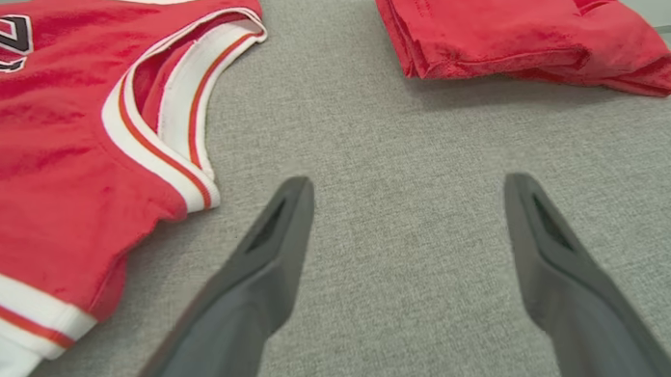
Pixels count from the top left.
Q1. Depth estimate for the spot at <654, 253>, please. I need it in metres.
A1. 0.188 m

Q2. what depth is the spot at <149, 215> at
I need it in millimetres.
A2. 189 mm

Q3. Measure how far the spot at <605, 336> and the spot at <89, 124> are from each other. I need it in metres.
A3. 0.235 m

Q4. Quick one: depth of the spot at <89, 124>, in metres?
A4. 0.235 m

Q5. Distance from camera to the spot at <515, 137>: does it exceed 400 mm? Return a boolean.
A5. False

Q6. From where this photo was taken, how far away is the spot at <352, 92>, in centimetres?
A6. 26.9 cm

